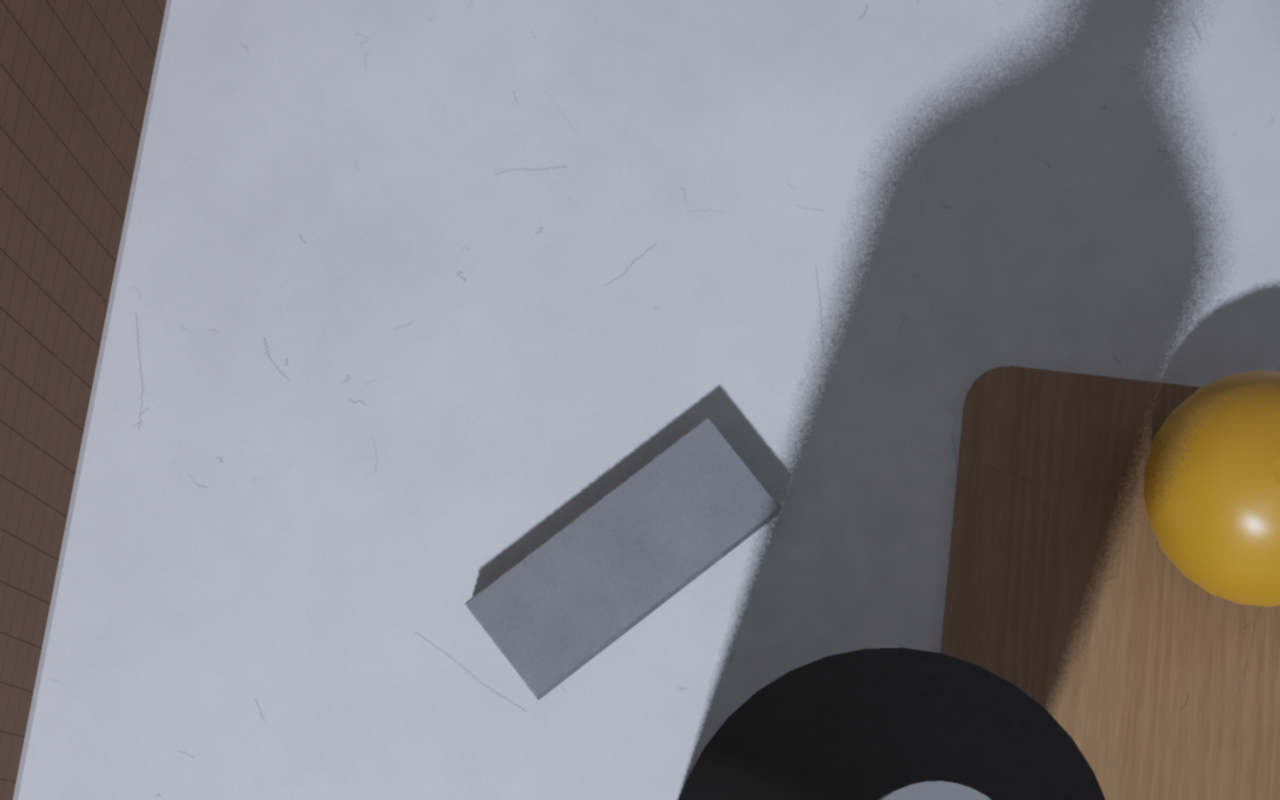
The camera is separated from the block at (623, 558) by 74 centimeters.
The z-distance from the camera to the point at (1015, 714) is 50 centimeters.
The estimated distance from the block at (623, 558) to the point at (591, 348) is 7 centimeters.
Along the camera's viewing axis, the point at (91, 473) is 76 centimeters out.
Measured from the camera, the point at (591, 348) is 76 centimeters away.
The estimated distance from the point at (779, 669) to the point at (781, 756) is 26 centimeters.
